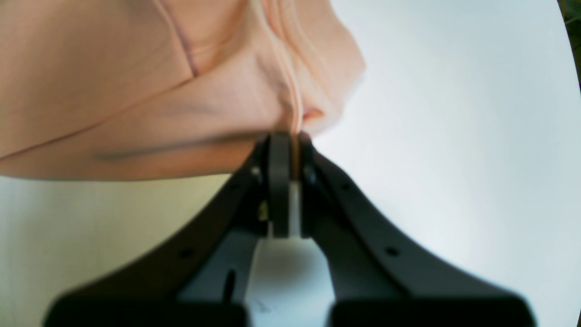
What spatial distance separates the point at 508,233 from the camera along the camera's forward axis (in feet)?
0.41

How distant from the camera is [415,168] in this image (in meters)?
0.13

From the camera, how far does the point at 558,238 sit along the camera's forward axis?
0.13 metres

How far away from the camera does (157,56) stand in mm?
119

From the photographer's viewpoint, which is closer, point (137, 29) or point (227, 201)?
point (227, 201)

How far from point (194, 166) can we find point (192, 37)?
6.4cm

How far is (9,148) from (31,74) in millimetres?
36

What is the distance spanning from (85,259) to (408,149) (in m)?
0.17

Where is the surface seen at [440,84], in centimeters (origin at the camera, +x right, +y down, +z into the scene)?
(7.9, -4.2, 13.1)

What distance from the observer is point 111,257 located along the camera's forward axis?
119mm

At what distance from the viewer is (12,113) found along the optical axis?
0.11m

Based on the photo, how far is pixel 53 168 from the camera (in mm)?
114

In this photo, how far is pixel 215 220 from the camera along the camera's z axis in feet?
0.22

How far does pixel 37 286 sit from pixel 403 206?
0.600 feet

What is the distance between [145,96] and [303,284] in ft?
0.39

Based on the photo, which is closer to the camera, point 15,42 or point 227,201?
point 227,201

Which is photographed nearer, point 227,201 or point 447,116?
point 227,201

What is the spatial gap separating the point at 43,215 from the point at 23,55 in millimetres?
77

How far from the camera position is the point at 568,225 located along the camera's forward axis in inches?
5.09

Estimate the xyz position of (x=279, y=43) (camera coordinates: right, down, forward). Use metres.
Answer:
(-0.005, -0.058, 0.119)

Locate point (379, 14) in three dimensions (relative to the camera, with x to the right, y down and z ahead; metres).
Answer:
(0.048, -0.081, 0.134)
